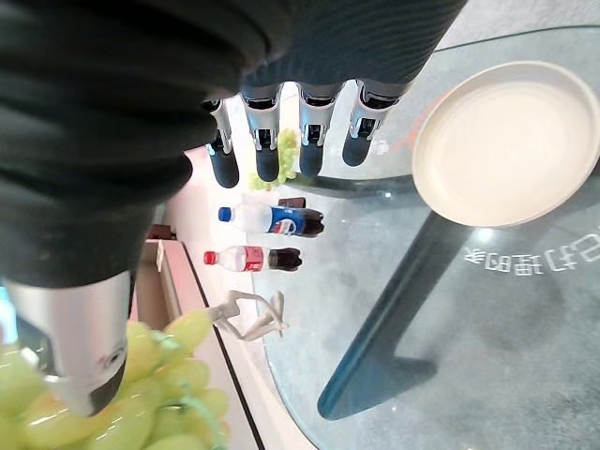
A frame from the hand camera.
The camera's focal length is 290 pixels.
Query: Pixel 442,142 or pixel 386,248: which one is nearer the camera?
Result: Pixel 442,142
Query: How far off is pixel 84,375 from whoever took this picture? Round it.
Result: 8 cm
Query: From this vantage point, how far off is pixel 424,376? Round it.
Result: 46 cm
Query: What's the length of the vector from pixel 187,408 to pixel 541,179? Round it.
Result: 41 cm
